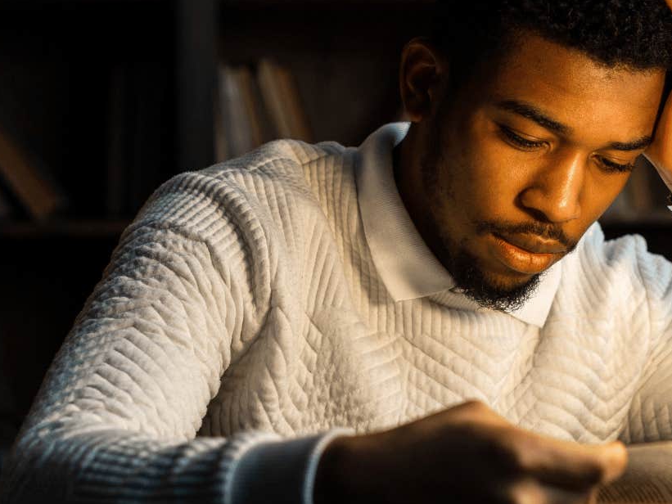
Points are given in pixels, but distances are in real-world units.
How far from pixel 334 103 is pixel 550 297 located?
1.62m

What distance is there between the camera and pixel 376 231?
1339 millimetres

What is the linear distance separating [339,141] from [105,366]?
1.96 metres

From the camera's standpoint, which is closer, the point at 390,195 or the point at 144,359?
the point at 144,359

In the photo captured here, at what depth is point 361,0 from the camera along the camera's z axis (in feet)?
8.95

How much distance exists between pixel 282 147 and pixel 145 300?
1.03 feet

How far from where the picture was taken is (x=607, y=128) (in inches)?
47.1

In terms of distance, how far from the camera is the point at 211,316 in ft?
4.01

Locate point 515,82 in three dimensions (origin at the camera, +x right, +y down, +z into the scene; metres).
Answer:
(0.15, -0.14, 1.21)

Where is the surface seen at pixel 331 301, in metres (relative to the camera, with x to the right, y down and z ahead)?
(0.00, 0.04, 1.33)

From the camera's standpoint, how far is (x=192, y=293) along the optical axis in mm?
1200

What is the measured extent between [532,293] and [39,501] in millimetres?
592

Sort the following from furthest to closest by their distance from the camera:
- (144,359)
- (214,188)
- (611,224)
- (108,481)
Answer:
(611,224), (214,188), (144,359), (108,481)

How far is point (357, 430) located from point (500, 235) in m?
0.23

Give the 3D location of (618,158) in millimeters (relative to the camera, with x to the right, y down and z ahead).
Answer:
(237, -79, 1223)

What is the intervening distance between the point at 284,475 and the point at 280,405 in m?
0.52

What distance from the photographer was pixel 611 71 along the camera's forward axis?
119 cm

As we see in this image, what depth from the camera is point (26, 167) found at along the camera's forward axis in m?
2.75

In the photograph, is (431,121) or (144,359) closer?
(144,359)

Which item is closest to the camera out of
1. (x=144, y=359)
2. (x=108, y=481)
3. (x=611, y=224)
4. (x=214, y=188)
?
(x=108, y=481)

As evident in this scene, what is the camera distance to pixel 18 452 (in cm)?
98

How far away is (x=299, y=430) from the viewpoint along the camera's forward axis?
132 centimetres
